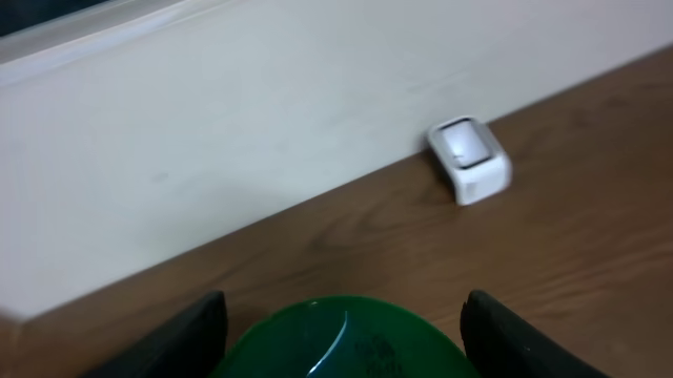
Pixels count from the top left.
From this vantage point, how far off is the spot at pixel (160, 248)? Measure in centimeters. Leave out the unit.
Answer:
58.7
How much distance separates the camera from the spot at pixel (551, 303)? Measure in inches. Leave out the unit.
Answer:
17.3
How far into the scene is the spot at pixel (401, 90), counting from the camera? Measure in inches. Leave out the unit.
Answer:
21.2
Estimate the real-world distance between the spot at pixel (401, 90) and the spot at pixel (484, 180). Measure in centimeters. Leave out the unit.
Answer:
18.9
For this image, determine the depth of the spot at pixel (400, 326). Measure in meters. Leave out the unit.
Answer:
0.090
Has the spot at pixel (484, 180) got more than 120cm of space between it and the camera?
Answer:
no
